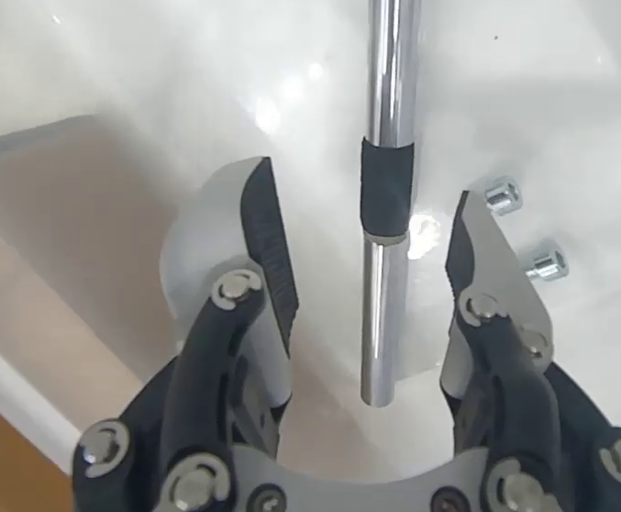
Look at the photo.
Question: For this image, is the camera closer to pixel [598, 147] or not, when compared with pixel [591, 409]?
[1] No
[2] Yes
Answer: 1

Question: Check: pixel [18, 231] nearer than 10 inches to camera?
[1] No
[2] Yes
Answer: 2

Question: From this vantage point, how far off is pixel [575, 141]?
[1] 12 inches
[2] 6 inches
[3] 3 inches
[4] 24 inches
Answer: 2

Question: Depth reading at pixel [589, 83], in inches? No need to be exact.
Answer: 5 inches

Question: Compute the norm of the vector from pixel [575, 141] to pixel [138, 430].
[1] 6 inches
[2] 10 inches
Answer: 1

